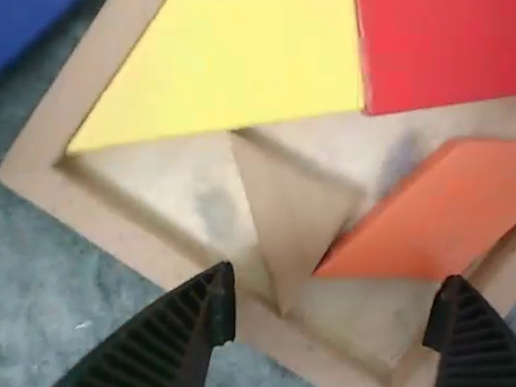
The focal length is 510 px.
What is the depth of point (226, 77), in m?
0.12
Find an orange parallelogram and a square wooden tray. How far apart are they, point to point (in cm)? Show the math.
Orange parallelogram: at (446, 211), depth ≈ 12.7 cm
Square wooden tray: at (129, 227), depth ≈ 12.5 cm
Difference in the image plane ≈ 7.9 cm
Depth difference = 12.7 - 12.5 = 0.2 cm
Distance = sqrt(difference in the image plane^2 + depth difference^2) = sqrt(7.9^2 + 0.2^2) = 7.9 cm
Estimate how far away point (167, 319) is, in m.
0.10
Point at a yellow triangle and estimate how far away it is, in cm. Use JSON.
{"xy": [242, 54], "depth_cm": 11.7}
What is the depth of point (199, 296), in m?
0.11
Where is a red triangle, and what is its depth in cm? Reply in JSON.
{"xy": [457, 7], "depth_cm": 11.7}
